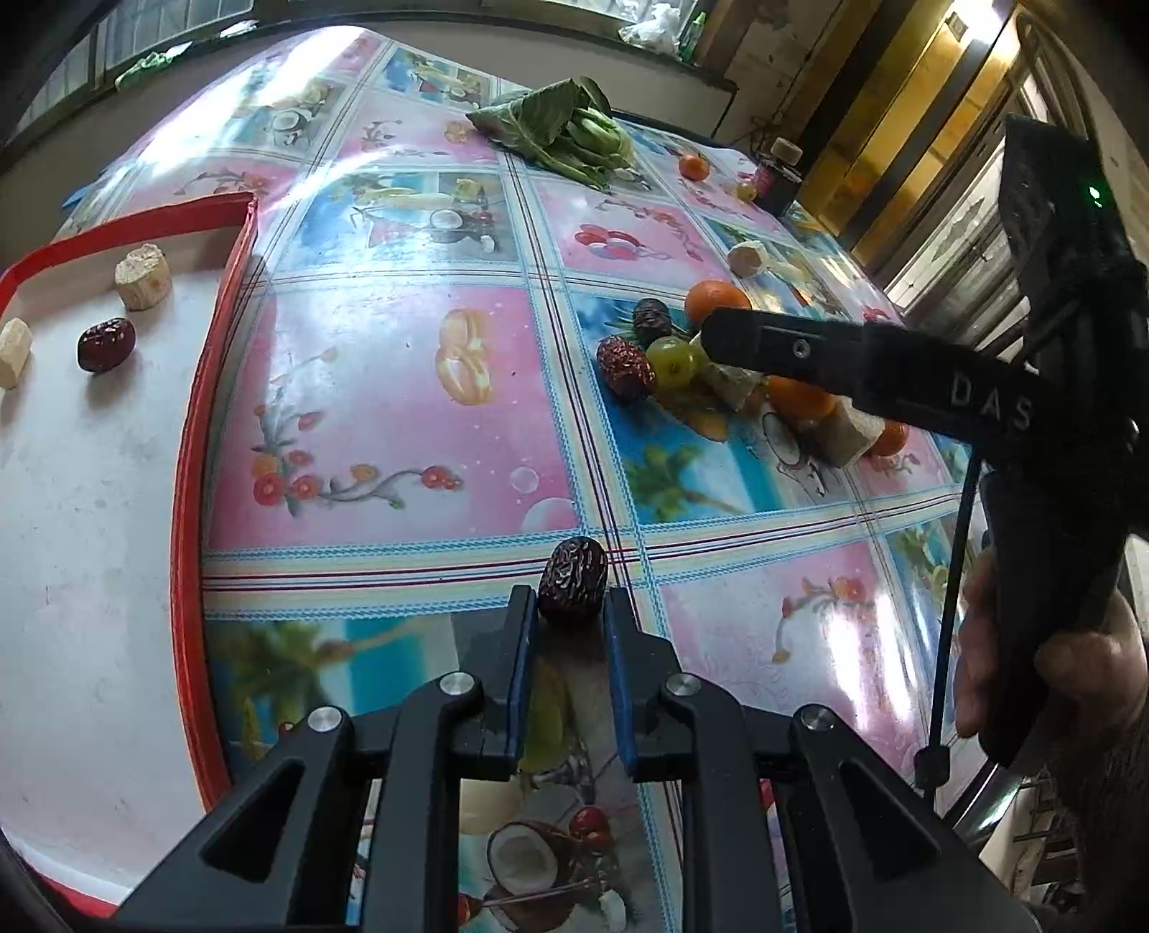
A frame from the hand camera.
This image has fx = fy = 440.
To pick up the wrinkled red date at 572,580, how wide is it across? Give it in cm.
1.8

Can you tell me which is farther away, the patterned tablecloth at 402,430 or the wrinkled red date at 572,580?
patterned tablecloth

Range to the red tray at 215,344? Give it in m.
0.110

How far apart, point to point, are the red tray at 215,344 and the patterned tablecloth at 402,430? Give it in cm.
7.8

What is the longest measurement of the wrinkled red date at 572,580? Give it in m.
0.028

